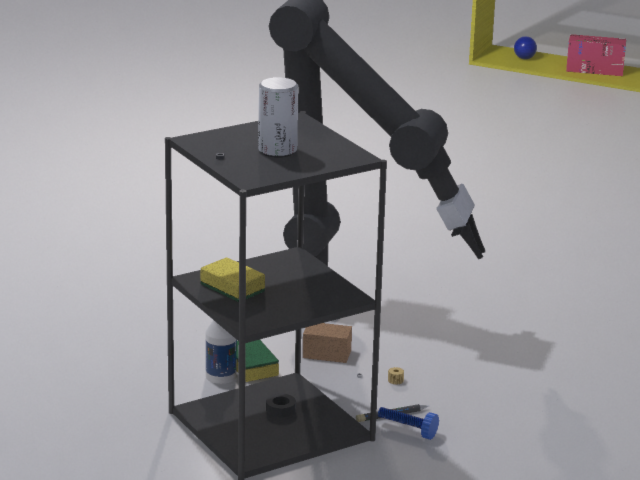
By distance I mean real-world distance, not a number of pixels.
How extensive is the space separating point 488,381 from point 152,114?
5.278ft

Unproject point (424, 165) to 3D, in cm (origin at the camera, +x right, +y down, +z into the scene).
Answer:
(20.0, -14.2, 341.7)

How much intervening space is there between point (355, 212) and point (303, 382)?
2.780ft

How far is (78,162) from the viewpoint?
14.483 feet

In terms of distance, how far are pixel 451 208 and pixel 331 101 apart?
1437 millimetres

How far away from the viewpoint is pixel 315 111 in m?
3.52

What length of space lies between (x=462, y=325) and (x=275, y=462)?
0.68m

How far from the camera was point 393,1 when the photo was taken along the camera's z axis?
224.51 inches

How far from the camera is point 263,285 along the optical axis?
3.15m

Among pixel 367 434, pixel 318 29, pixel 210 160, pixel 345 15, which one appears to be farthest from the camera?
pixel 345 15

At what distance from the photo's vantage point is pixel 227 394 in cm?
335.6

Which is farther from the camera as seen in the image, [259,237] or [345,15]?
[345,15]

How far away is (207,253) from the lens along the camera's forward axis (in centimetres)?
395.1

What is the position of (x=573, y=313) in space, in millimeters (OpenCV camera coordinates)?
(528, 153, 3725)

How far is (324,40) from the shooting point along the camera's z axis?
344.1 centimetres

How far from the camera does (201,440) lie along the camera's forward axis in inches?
126.95

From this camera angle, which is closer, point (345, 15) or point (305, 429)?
point (305, 429)
